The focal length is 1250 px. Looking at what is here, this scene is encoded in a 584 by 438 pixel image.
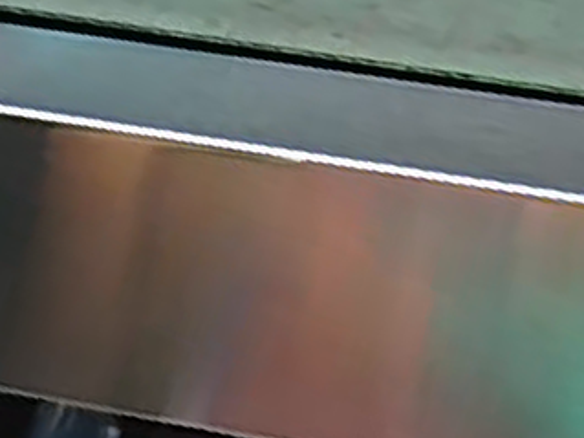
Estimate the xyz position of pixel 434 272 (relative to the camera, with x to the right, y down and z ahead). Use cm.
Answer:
(6.4, 2.4, 56.8)

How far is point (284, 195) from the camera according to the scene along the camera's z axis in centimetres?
60.6

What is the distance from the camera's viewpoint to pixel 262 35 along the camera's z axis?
348 millimetres

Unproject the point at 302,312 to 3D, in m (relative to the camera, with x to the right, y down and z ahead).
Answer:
(0.005, 0.044, 0.598)

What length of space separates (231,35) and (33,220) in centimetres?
39.7

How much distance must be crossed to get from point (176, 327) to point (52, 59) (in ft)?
1.045

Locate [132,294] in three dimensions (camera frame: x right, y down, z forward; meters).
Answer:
(-0.082, 0.038, 0.650)

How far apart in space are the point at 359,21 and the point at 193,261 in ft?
0.972

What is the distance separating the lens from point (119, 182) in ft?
2.157

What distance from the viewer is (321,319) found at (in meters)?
0.593

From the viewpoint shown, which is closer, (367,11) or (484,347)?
(367,11)

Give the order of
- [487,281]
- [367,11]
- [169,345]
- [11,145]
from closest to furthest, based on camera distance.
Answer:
[367,11]
[487,281]
[169,345]
[11,145]

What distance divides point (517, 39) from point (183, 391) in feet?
1.102

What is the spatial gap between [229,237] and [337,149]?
1.092 ft

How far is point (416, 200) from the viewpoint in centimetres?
56.1

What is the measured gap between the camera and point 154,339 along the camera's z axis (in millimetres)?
642

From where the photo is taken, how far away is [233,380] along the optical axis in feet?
2.031

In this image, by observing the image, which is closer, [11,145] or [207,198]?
[207,198]

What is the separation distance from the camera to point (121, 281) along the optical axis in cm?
65.5

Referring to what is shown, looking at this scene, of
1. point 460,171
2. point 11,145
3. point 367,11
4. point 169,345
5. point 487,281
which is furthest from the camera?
point 11,145

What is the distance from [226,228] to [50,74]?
0.304 meters

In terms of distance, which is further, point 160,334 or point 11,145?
point 11,145

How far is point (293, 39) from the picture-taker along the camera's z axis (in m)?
0.347
